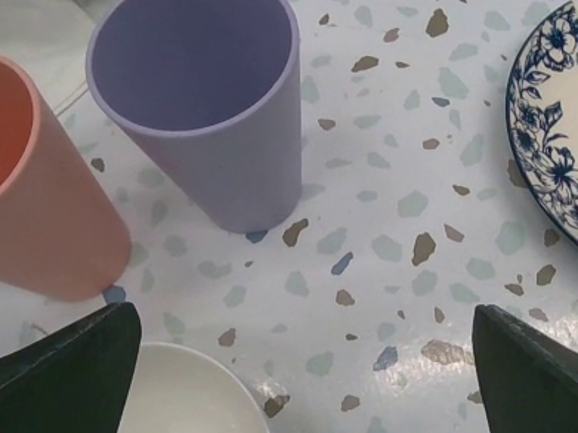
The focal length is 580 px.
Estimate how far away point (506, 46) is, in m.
0.376
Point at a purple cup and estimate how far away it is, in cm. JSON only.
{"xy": [203, 87], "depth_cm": 29.8}
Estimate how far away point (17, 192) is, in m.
0.215
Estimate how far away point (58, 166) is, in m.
0.237
